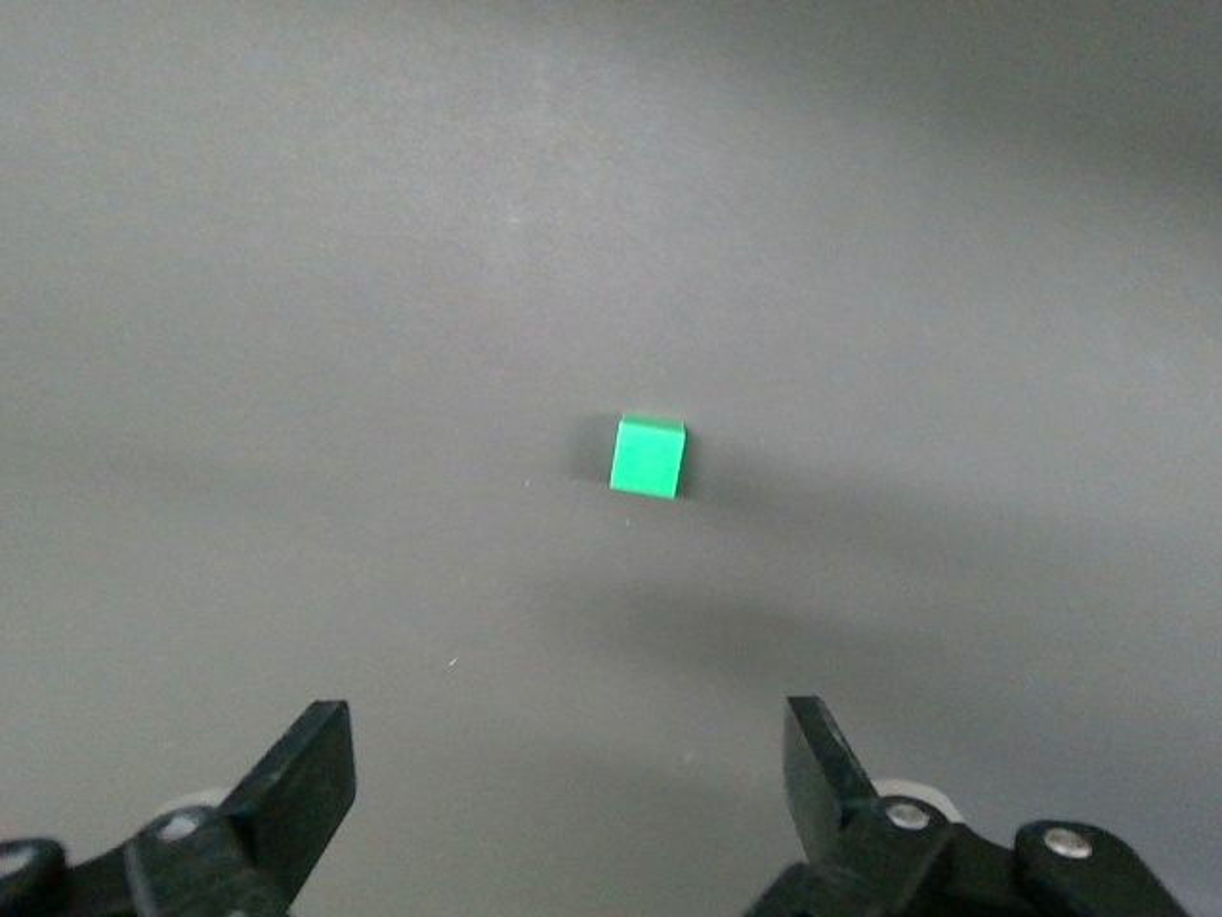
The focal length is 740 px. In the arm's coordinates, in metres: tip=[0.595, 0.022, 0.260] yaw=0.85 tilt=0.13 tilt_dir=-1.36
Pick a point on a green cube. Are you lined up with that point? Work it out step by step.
Green cube: pixel (646, 459)
Spot straight below the gripper: (634, 485)
Gap right in the picture ≈ 0.008 m
Gap up in the picture ≈ 0.021 m
Picture right, in the arm's axes = (cos(yaw), sin(yaw)) = (cos(0.85), sin(0.85)) = (0.660, 0.751)
Picture up, in the arm's axes = (-sin(yaw), cos(yaw)) = (-0.751, 0.660)
Move = gap right · picture right + gap up · picture up = 0.008 · (0.660, 0.751) + 0.021 · (-0.751, 0.660) = (-0.010, 0.020) m
New position = tip + move = (0.595, 0.022) + (-0.010, 0.020) = (0.585, 0.042) m
Length of the move = √((-0.010)² + 0.020²) = 0.022 m
Lined up (within 0.02 m)? 0.022 ≥ 0.02, so no
